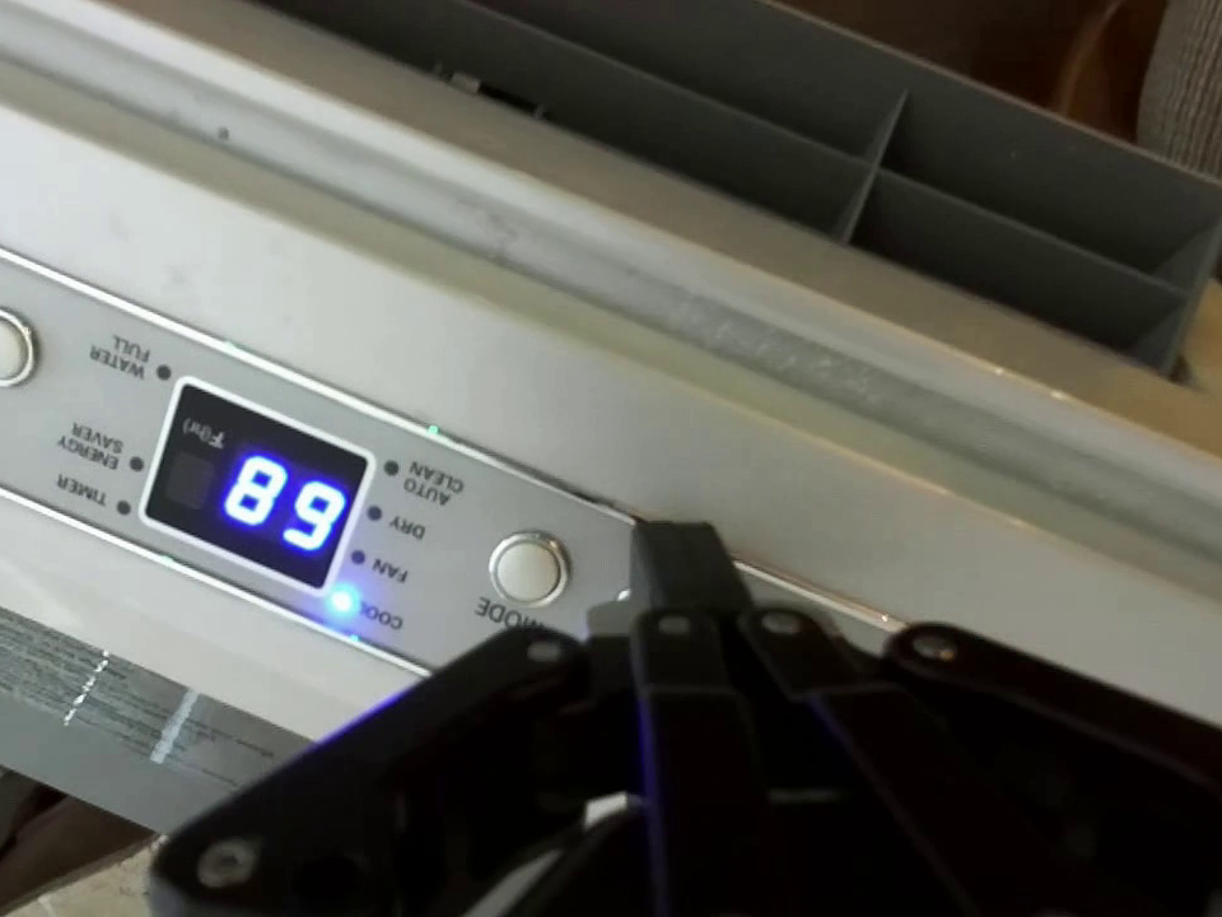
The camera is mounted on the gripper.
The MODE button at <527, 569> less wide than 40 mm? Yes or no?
yes

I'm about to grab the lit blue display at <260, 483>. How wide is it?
Looks like 42 mm.

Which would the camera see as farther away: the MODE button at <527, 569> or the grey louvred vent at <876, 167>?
The grey louvred vent is deeper.

